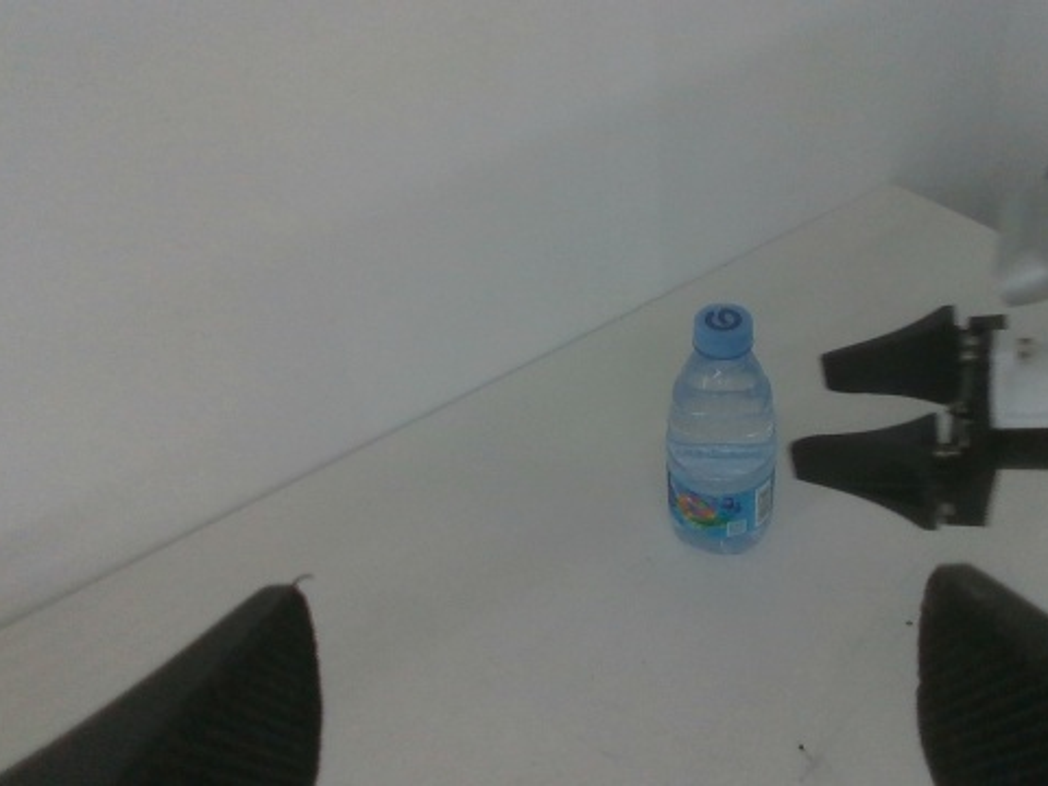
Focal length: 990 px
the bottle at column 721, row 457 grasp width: 6.0 cm
